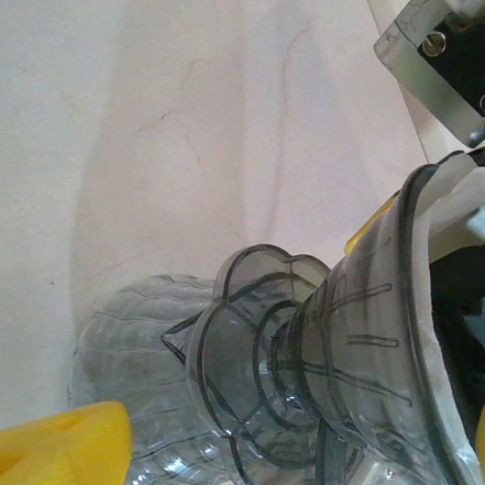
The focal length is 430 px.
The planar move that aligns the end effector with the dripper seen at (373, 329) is 15 mm right and 17 mm up.
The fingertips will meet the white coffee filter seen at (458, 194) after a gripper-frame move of 43 mm right, 37 mm up and 47 mm forward.
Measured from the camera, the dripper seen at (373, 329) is 96 mm away.
